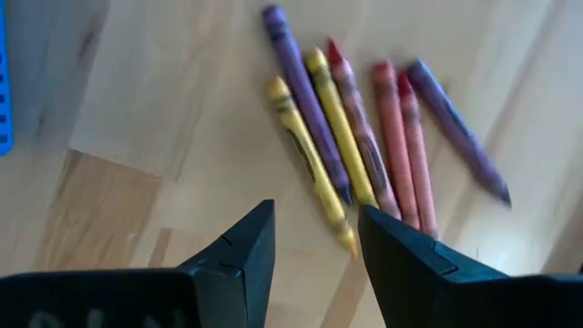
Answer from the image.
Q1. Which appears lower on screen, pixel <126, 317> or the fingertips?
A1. Pixel <126, 317>.

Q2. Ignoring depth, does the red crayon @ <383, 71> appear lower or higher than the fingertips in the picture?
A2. Higher.

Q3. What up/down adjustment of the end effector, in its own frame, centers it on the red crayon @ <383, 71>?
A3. Up by 1.9 in.

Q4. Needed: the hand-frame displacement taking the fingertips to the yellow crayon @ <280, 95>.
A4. Left by 0.7 in / up by 1.5 in / forward by 1.2 in.

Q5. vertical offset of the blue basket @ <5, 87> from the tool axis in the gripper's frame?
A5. Up by 1.8 in.

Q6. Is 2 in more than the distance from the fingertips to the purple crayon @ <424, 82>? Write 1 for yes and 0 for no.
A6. 0

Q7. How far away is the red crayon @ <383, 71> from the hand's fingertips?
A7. 2.7 in.

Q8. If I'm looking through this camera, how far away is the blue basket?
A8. 4.1 in.

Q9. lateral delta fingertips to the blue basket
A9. Left by 4.5 in.

